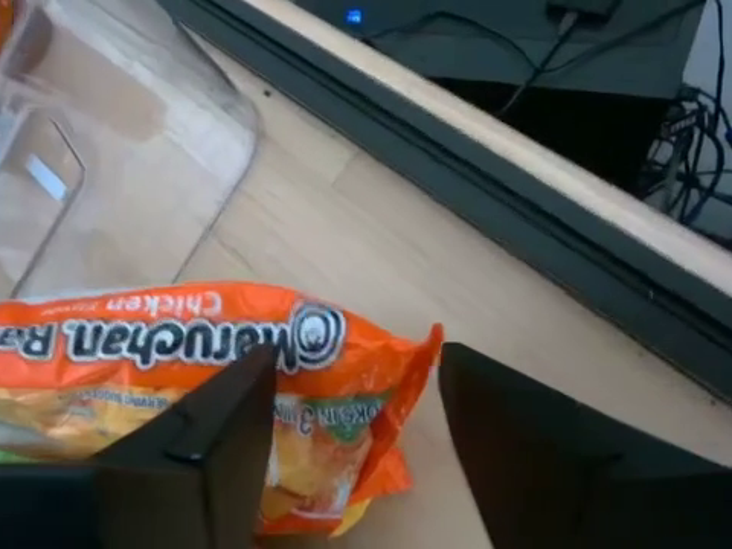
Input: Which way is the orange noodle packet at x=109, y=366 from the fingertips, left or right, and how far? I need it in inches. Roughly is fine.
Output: For the orange noodle packet at x=109, y=366: 2in left.
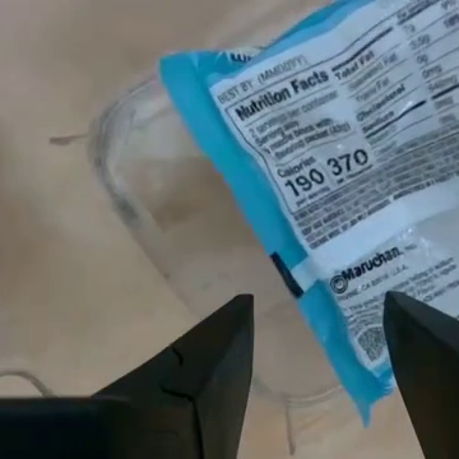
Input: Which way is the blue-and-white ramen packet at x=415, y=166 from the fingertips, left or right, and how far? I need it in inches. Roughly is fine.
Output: For the blue-and-white ramen packet at x=415, y=166: 1in right.
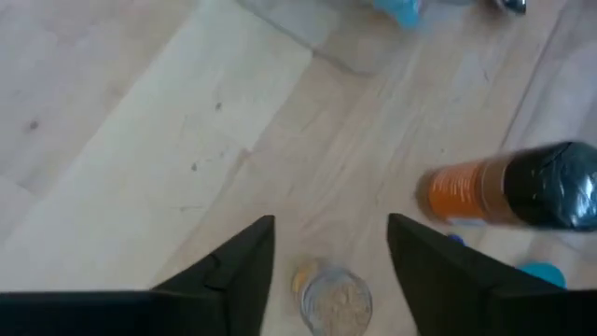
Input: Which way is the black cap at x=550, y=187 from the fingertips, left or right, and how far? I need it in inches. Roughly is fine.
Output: For the black cap at x=550, y=187: 4in right.
